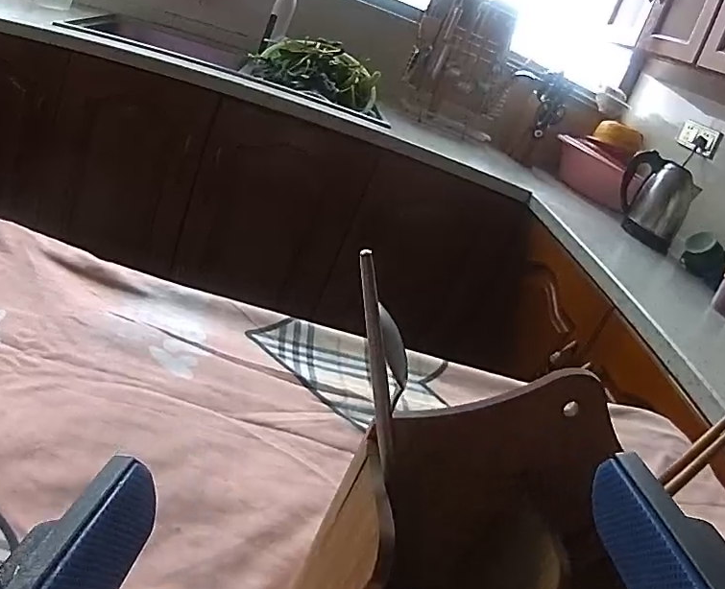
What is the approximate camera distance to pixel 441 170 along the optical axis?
4.137 ft

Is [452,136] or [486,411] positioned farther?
[452,136]

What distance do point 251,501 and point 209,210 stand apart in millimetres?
1022

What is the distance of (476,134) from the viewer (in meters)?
1.624

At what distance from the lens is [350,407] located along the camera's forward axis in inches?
17.74

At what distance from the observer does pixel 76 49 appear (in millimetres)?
1054

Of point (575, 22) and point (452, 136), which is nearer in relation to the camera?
point (452, 136)

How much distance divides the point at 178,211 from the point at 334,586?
46.06 inches

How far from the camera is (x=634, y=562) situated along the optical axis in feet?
0.304

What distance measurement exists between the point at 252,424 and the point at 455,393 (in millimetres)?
206

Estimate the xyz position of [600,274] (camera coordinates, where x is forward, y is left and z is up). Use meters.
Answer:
(0.963, -0.409, 0.034)

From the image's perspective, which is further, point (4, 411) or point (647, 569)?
point (4, 411)

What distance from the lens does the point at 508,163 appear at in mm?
1541

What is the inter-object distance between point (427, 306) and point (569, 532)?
1.177 meters

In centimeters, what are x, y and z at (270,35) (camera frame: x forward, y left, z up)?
(146.2, 24.7, 69.2)

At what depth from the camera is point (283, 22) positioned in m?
1.461

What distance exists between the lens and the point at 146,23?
1.475 m
